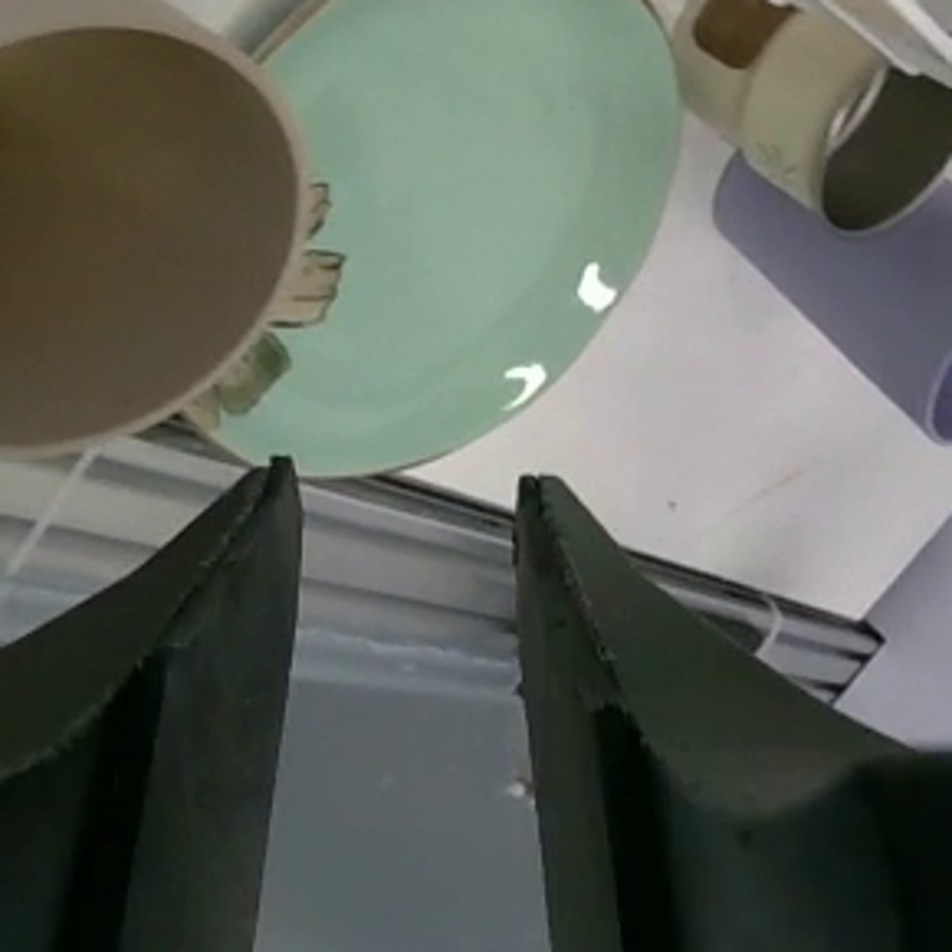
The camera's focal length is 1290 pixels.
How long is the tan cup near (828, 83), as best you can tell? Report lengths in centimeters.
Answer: 11 cm
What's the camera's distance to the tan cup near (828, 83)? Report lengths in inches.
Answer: 16 in
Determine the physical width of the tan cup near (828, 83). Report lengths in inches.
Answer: 2 in
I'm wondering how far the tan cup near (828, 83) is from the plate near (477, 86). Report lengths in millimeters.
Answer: 110 mm
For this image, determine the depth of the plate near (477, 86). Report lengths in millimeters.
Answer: 405 mm
